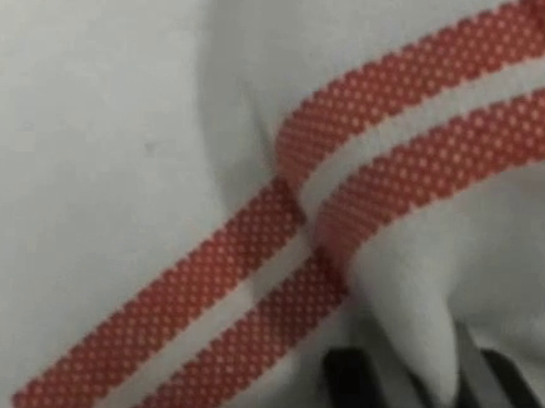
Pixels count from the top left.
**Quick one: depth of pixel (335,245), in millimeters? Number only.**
166

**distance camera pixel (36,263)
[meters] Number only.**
0.177

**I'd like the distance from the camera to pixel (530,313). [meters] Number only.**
0.168

